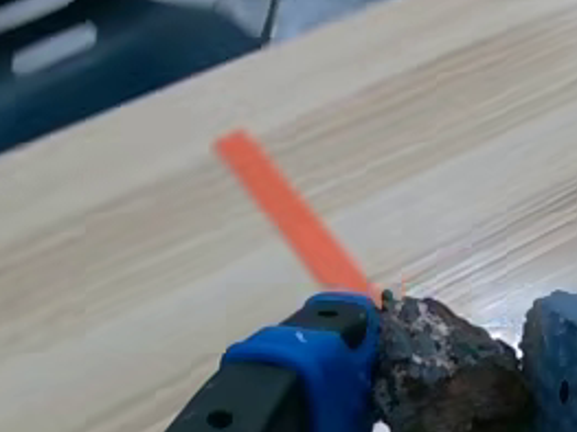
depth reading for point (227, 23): 47 inches
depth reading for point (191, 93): 21 inches
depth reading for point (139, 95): 44 inches
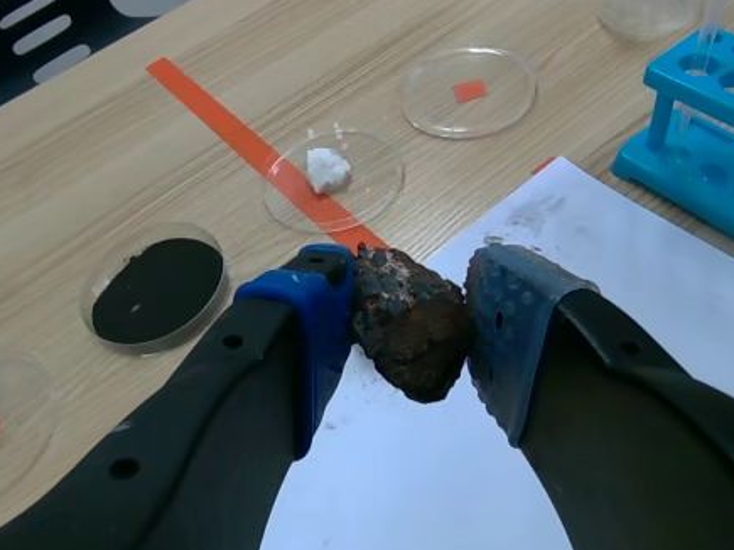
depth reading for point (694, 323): 13 inches
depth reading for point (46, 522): 3 inches
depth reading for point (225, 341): 4 inches
